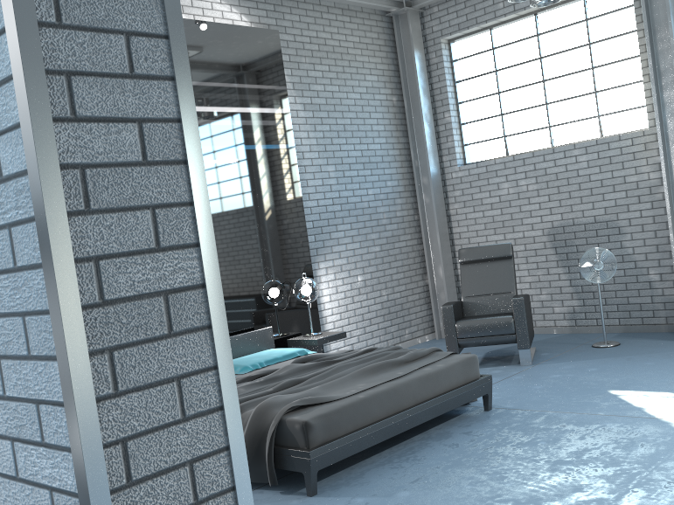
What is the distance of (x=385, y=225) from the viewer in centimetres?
892

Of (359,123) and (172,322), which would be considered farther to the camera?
(359,123)

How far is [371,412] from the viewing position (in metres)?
4.71

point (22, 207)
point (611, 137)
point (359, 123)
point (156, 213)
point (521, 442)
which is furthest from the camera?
point (359, 123)

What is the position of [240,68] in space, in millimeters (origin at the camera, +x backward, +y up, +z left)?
(-7290, 1729, 905)

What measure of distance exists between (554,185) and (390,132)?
197 cm

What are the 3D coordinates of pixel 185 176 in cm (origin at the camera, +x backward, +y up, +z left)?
(-133, 13, 26)

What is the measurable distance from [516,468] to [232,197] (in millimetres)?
3784

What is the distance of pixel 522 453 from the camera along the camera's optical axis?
4580mm

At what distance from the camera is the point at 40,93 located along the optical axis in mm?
1136

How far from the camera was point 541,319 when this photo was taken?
343 inches

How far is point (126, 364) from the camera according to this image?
3.96 ft

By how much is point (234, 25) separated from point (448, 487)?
486 centimetres

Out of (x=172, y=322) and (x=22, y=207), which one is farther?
(x=172, y=322)

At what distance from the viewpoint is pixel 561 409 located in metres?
5.44

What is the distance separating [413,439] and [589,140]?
4.50m

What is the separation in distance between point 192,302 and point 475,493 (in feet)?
10.2

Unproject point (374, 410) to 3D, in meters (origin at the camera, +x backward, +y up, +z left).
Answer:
(-4.74, -0.97, -0.23)

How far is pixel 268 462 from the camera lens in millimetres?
4419

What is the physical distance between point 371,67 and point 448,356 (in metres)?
4.38

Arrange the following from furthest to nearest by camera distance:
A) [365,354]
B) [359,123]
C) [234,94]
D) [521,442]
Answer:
1. [359,123]
2. [234,94]
3. [365,354]
4. [521,442]

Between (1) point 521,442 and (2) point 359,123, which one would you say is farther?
(2) point 359,123

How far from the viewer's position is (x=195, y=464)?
129cm
